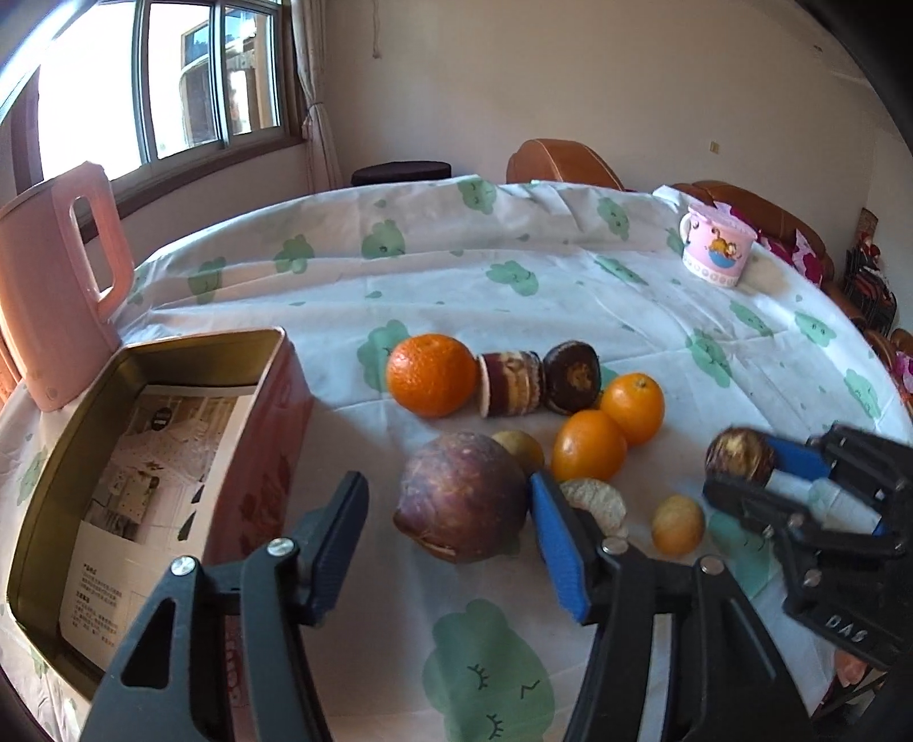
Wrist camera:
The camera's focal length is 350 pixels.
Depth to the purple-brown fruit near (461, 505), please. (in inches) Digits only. 4.1
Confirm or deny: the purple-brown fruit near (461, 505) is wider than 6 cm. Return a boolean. False
